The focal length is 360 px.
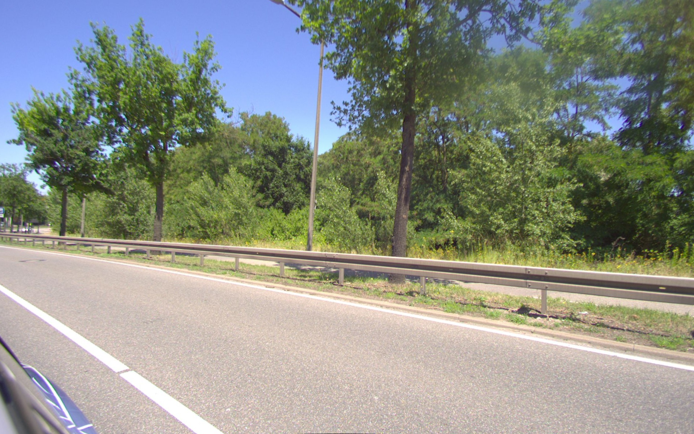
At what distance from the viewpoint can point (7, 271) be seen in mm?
11484

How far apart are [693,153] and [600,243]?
4678mm

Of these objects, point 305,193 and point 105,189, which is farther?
point 305,193

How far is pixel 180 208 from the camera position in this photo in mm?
31463

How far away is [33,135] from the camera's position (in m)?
21.7

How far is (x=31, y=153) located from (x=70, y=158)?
6.80 ft

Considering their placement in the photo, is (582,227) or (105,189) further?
(105,189)

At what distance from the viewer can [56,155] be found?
69.4 ft

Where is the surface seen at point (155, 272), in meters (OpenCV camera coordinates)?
(-5.58, 1.64, 10.80)

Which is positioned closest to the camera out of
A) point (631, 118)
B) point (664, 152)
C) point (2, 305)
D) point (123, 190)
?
point (2, 305)

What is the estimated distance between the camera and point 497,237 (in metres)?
14.5

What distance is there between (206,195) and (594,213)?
23674 mm

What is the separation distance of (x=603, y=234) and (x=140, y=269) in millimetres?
18895

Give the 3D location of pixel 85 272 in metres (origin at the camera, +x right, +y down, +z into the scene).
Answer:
(-7.93, 1.69, 11.15)

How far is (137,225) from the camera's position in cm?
3137

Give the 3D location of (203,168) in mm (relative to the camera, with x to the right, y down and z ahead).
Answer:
(-12283, -4078, 32035)

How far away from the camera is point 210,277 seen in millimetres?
9546

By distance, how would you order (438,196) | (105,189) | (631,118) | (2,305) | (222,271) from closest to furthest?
1. (2,305)
2. (222,271)
3. (631,118)
4. (438,196)
5. (105,189)

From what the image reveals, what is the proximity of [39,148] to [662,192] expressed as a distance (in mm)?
30515

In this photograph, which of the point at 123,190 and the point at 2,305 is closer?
the point at 2,305

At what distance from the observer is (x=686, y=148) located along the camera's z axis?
14245mm

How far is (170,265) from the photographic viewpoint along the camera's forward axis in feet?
38.9

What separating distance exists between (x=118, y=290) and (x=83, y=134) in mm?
19276
